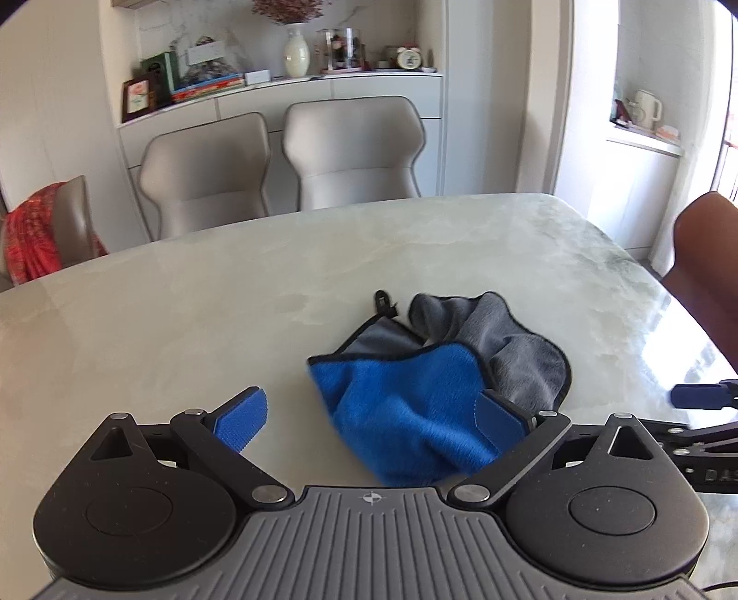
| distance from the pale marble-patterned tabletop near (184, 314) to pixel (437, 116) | 122.1 centimetres |
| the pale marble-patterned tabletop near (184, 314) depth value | 38.0 centimetres |
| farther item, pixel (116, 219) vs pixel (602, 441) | Pixel (116, 219) |
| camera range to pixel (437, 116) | 119.3 centimetres |
